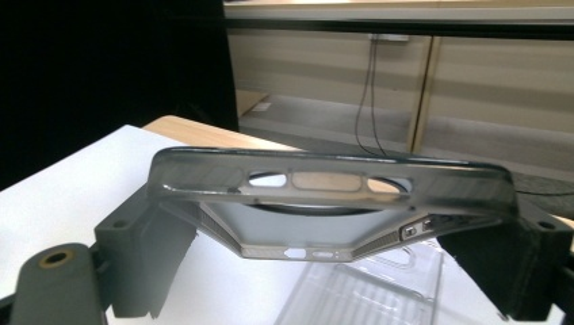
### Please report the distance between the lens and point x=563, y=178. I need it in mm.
1329

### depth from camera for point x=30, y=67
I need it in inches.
39.0

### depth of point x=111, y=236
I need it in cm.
6.2

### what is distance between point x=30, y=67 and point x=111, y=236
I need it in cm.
128.9

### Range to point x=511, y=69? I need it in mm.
1136

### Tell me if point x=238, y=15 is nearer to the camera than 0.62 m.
no

